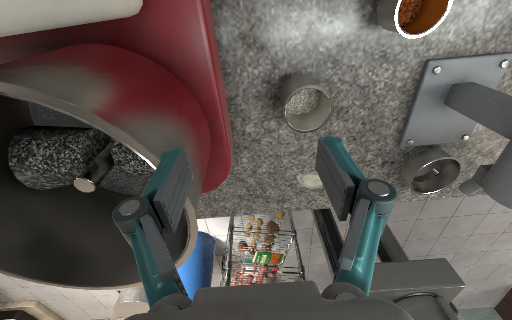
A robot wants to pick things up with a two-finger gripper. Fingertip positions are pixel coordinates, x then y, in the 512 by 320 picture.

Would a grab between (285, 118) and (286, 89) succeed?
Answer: No

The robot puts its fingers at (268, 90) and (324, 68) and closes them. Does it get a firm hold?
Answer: No

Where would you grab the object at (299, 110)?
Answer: [[277, 108], [322, 80]]

